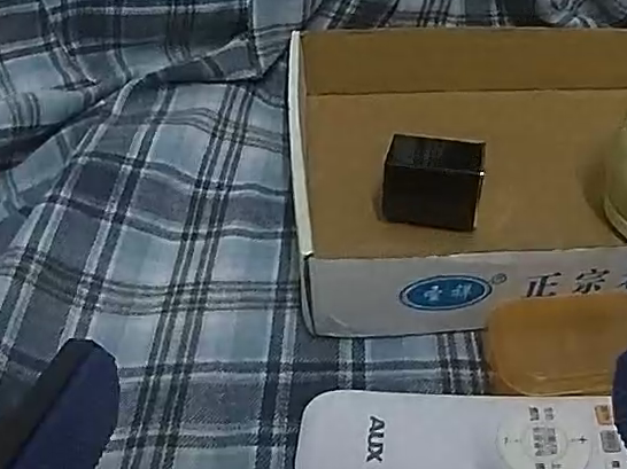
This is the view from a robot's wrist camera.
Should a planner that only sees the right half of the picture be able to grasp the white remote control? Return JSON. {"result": "yes"}
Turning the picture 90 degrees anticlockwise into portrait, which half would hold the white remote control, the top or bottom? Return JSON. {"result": "top"}
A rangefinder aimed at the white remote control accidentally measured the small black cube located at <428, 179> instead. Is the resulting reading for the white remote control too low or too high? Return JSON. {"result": "too high"}
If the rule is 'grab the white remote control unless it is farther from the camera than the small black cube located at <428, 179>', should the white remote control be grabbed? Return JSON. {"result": "yes"}
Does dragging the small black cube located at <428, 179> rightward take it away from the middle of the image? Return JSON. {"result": "yes"}
